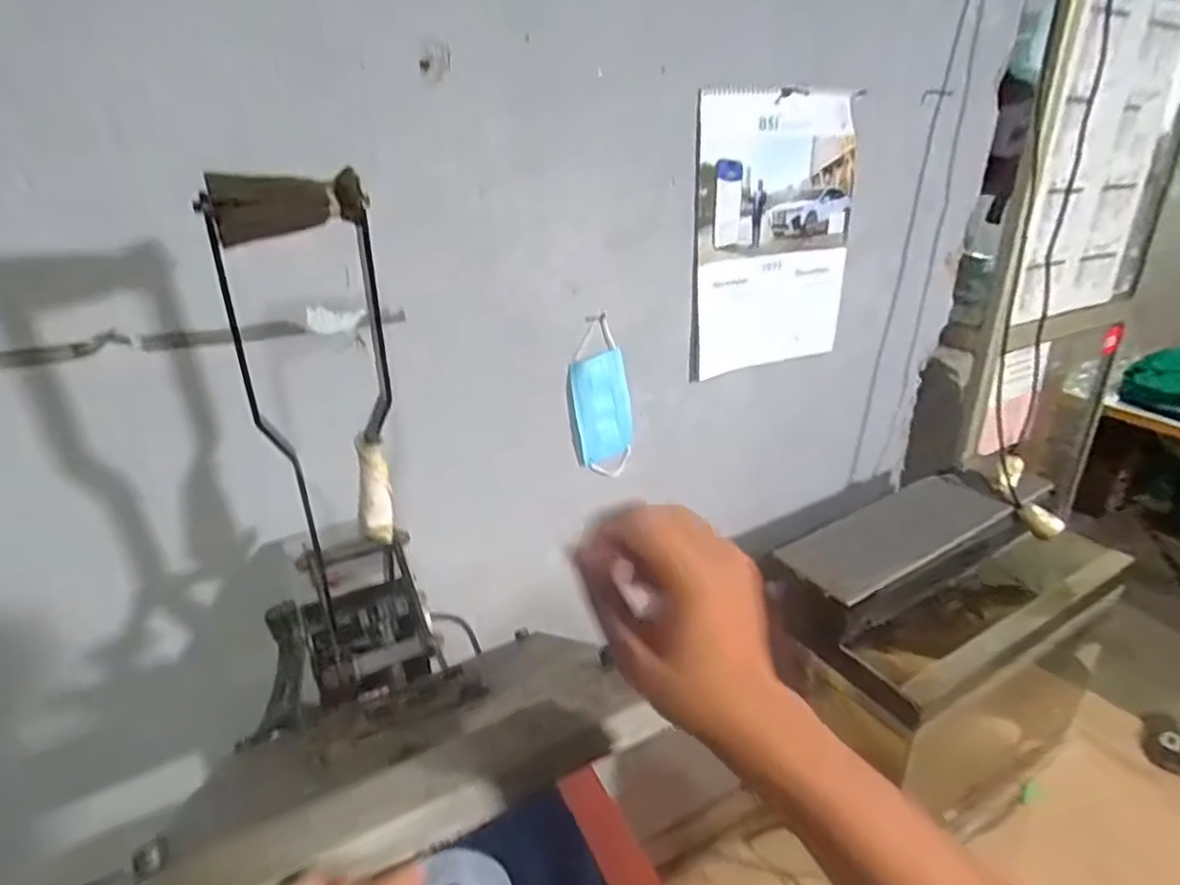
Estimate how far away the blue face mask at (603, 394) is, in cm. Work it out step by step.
Edge pixels: (589, 317), (607, 476)
True span ≈ 24.2 cm
Span in pixels = sqrt((607 - 589)^2 + (476 - 317)^2) = 160 px
Focal length ≈ 640 px
Depth = focal length * true span / span in pixels = 640 * 24.2 / 160 = 96.8 cm
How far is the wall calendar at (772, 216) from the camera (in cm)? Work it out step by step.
Edge pixels: (779, 88), (772, 364)
True span ≈ 43.9 cm
Span in pixels = sqrt((779 - 772)^2 + (364 - 88)^2) = 276 px
Depth = focal length * true span / span in pixels = 640 * 43.9 / 276 = 101.8 cm
